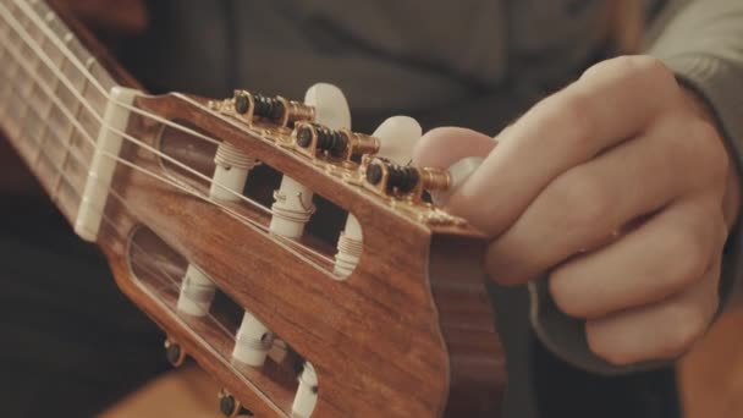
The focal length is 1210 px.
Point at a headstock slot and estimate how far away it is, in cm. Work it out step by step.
Pixel: (253, 187)
Opposite edges: (153, 133), (339, 234)
Apparent size = sqrt((339 - 153)^2 + (234 - 133)^2) = 212 px
Actual size ≈ 6.5 cm
Depth = focal length * actual size / apparent size = 1210 * 6.5 / 212 = 37.1 cm
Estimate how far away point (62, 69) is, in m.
0.444
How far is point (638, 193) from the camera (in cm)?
30.8
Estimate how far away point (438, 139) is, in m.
0.313
